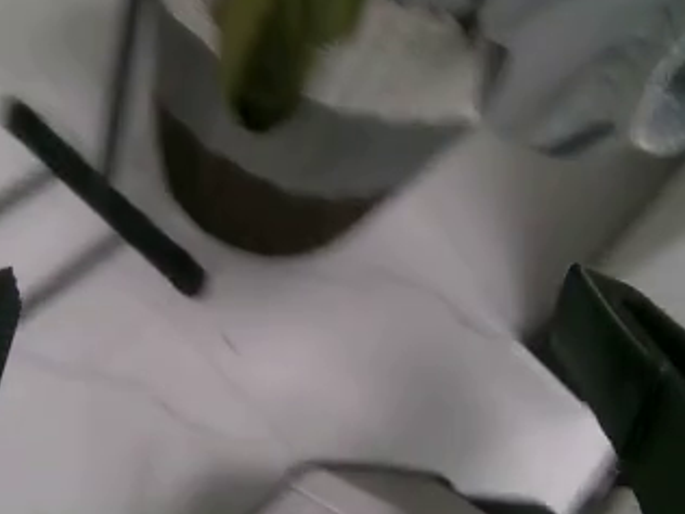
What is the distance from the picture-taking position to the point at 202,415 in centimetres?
89.7

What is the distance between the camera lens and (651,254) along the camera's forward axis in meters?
1.119

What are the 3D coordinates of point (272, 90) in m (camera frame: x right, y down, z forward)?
(-0.068, -0.160, 0.683)

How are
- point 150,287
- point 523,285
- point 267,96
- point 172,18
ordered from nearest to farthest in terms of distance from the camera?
point 267,96
point 172,18
point 150,287
point 523,285

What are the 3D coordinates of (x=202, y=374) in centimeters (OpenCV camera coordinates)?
(-18.8, 15.9, 92.7)

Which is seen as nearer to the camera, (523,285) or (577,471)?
(577,471)

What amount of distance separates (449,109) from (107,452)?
56.9 centimetres

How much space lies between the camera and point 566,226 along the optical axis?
1349 mm

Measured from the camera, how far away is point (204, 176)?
0.935 m

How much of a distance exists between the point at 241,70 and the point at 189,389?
43.8 cm

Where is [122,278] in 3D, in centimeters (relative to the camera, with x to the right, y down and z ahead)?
(-30.7, 3.0, 95.3)

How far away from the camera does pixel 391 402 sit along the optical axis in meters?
1.023

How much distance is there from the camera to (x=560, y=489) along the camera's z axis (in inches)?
41.78

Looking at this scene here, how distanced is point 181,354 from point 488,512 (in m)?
0.438

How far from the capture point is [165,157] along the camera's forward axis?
101.4 cm

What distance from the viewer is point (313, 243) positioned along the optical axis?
3.282 ft

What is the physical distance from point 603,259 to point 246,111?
2.814ft

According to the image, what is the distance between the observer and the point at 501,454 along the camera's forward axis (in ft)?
3.450

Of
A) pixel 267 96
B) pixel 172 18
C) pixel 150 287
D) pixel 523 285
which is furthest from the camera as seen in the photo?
pixel 523 285

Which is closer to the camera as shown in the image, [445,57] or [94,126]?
[445,57]

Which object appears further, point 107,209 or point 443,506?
point 107,209

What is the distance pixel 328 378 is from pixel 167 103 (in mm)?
443

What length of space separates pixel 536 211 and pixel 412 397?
482mm
